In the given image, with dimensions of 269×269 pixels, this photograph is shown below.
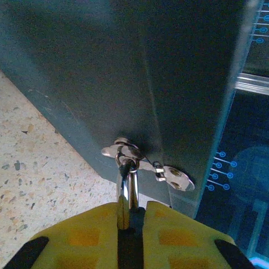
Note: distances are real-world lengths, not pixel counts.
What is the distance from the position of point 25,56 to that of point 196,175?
0.215ft

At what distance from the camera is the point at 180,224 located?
0.071 m

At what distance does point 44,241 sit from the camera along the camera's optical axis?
0.060 meters

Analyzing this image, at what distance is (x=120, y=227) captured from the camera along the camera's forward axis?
0.072 m

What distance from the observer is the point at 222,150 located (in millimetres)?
697

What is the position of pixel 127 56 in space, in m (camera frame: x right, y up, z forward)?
(-0.001, 0.014, 0.040)

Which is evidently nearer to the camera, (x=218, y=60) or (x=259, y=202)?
(x=218, y=60)

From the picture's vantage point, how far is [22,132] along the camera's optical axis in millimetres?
94

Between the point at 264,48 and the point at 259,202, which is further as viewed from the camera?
the point at 259,202

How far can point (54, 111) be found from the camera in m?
0.082

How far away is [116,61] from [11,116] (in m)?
0.065

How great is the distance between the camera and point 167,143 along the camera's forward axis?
0.065 m

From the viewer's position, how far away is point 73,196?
0.490 feet

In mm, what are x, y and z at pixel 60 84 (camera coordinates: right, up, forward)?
(-21, 14, 60)

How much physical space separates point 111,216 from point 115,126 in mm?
32

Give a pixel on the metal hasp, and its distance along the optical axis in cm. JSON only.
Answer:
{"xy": [172, 176], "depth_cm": 8.6}

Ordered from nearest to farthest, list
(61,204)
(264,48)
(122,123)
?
1. (122,123)
2. (61,204)
3. (264,48)

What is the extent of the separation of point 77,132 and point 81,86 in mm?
42
